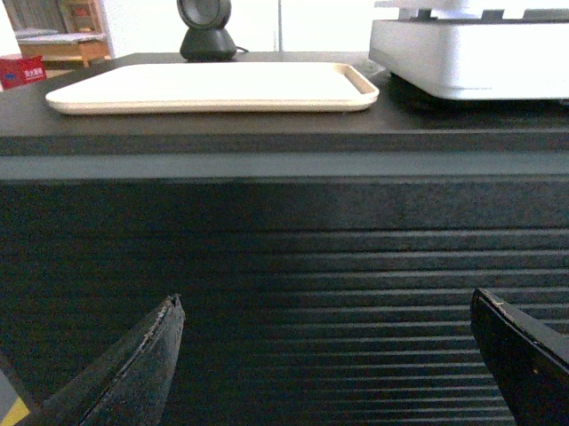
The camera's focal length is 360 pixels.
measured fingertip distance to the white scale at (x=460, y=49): 25.6 cm
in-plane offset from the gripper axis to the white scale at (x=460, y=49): right: 12.0 cm, up: 4.5 cm
